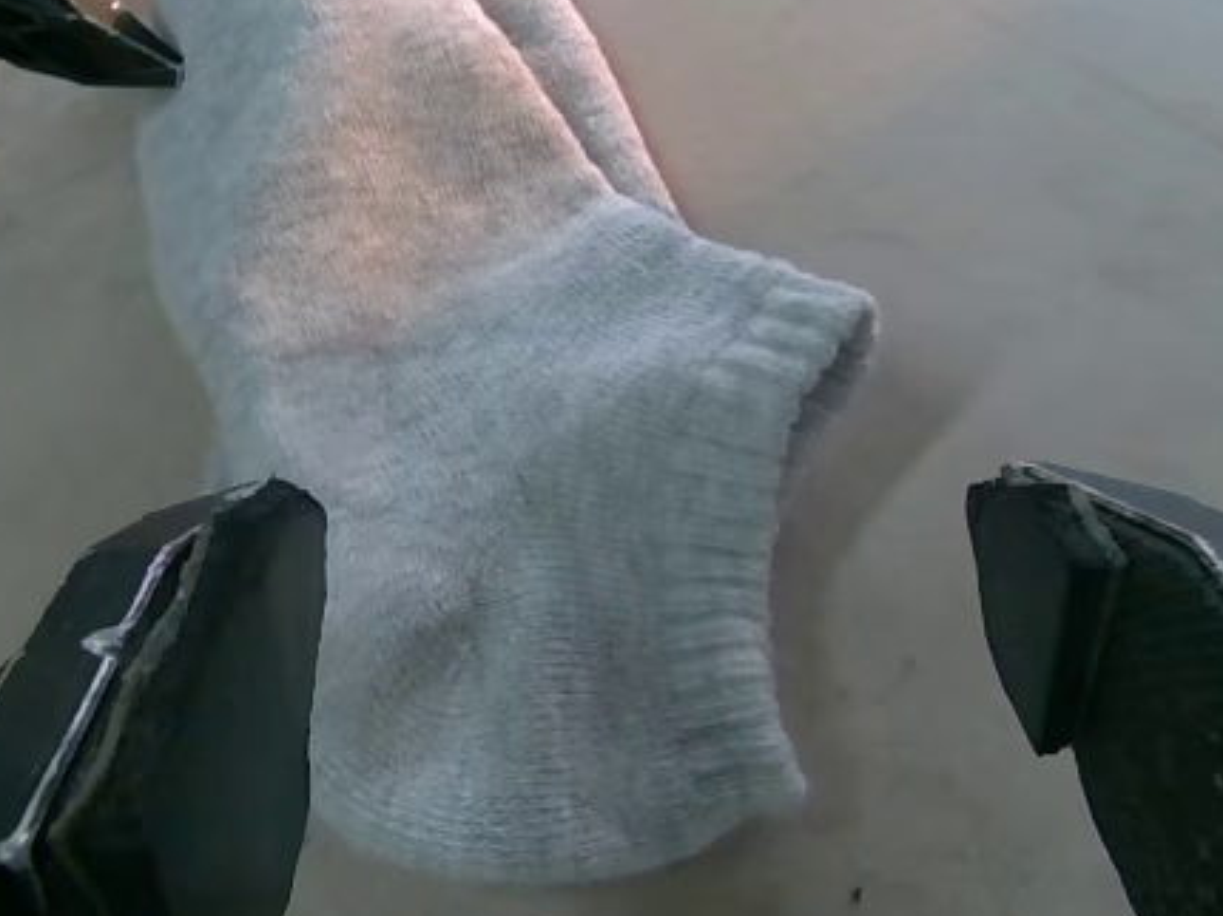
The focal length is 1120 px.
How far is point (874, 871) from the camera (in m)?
0.120
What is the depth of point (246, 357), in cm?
15.8
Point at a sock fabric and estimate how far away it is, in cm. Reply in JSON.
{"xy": [536, 393], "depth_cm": 15.0}
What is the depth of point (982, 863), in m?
0.118
